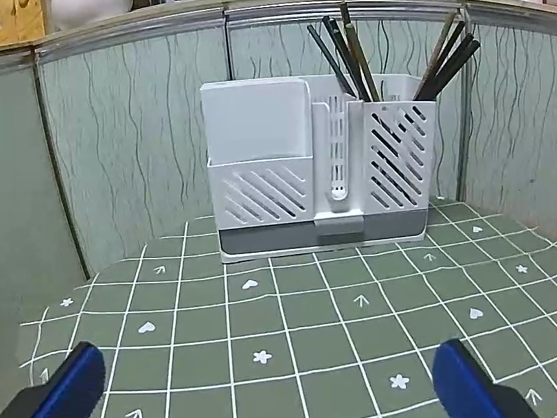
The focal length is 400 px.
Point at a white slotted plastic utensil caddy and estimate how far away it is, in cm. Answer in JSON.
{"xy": [307, 157], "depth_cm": 38.6}
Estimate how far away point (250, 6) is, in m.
0.650
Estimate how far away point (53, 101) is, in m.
0.774
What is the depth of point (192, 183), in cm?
83.3
